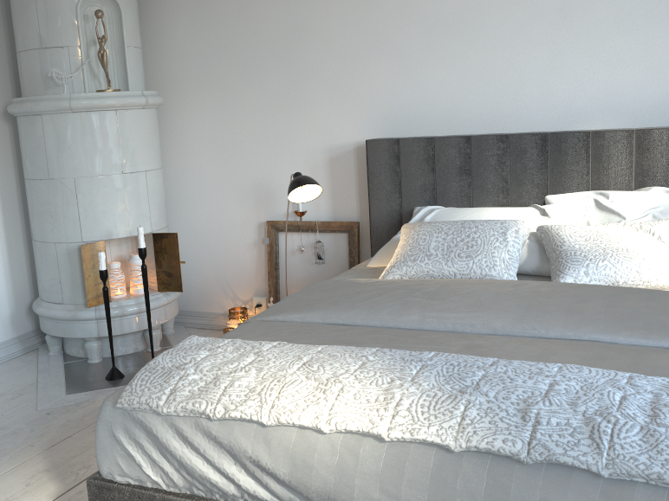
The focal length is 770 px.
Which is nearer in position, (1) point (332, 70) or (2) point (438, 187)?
(2) point (438, 187)

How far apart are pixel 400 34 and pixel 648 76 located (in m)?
1.11

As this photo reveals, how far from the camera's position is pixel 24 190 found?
4133 mm

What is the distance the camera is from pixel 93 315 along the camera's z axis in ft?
12.3

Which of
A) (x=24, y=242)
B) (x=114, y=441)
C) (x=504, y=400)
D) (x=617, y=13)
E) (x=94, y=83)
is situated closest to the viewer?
(x=504, y=400)

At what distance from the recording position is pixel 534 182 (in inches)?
132

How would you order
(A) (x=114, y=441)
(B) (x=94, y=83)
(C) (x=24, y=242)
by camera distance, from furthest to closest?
(C) (x=24, y=242) → (B) (x=94, y=83) → (A) (x=114, y=441)

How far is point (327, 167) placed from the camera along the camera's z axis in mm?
3920

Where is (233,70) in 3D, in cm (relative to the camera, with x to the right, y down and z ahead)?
(-53, -95, 404)

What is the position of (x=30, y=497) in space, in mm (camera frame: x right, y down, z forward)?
(-1003, 816, 2513)

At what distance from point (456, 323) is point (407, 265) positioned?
0.65 meters

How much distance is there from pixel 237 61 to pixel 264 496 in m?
2.79

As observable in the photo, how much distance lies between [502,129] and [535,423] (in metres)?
2.23

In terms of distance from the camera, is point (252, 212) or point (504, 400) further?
point (252, 212)

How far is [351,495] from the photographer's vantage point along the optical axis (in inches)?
62.4

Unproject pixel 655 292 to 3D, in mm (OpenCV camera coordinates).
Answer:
(991, 128, 2410)

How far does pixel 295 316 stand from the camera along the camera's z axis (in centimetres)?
246

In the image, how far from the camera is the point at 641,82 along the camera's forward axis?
128 inches

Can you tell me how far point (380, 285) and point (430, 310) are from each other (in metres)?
0.36

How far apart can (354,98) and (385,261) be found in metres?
0.98

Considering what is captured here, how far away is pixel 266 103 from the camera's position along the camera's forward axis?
399 cm

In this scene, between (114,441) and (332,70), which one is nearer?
(114,441)

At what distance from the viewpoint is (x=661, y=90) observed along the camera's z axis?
323 centimetres
